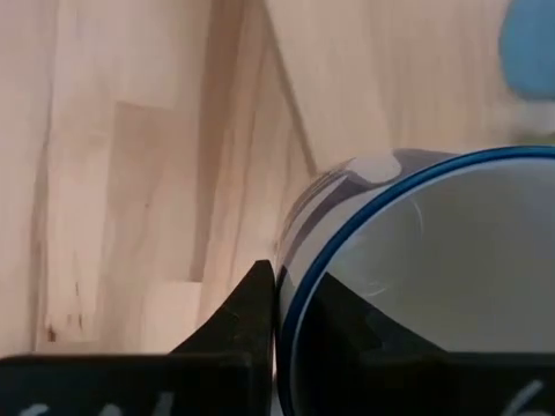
From the camera's point of view, which is nearer: the spot at [414, 58] or the spot at [146, 258]?
[1] the spot at [414, 58] [2] the spot at [146, 258]
=> [1]
How far off is the spot at [45, 75] from whoever took this picture?
[1] 7 centimetres [2] 17 centimetres [3] 27 centimetres [4] 11 centimetres
=> [3]
The spot at [45, 75] to the spot at [30, 295], how far?
[1] 18 centimetres [2] 4 centimetres [3] 9 centimetres [4] 2 centimetres
=> [1]
farther from camera: the spot at [276, 176] or the spot at [1, 209]?
[1] the spot at [1, 209] [2] the spot at [276, 176]
=> [2]
Quick one: depth of the spot at [30, 295]?
[1] 9 centimetres [2] 30 centimetres [3] 20 centimetres [4] 14 centimetres
=> [2]
